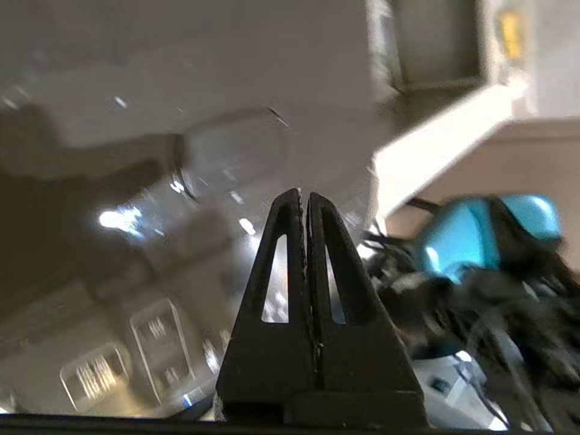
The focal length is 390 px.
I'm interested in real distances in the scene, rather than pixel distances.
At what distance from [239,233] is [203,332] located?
5.4cm

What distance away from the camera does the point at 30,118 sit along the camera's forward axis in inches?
5.33

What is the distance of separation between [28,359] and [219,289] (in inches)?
3.46

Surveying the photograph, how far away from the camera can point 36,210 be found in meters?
0.141

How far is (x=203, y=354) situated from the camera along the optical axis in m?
0.196

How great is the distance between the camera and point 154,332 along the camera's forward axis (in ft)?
0.582

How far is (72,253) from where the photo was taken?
5.94 inches

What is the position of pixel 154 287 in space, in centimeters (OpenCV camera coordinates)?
(-6.3, 3.2, 17.5)

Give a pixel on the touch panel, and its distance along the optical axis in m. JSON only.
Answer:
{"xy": [126, 356], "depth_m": 0.169}

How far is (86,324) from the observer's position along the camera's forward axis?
0.515 feet

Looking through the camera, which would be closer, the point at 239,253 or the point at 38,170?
the point at 38,170

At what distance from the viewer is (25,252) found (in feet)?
0.459

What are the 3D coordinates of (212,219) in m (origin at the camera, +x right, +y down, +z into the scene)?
(-0.038, 0.001, 0.192)

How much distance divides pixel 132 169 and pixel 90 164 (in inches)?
0.68

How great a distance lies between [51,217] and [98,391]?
78 mm

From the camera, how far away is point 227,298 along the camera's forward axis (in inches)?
7.96

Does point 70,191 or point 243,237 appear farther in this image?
point 243,237

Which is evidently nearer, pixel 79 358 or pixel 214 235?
pixel 79 358
